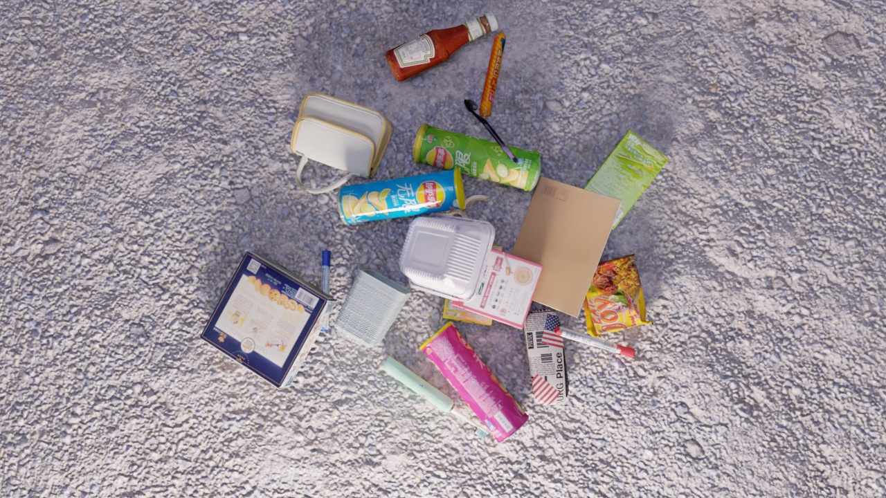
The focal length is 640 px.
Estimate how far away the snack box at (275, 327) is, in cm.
112.8
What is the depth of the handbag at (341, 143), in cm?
113.9
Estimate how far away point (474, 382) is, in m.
1.046
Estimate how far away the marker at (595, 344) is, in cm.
107.4
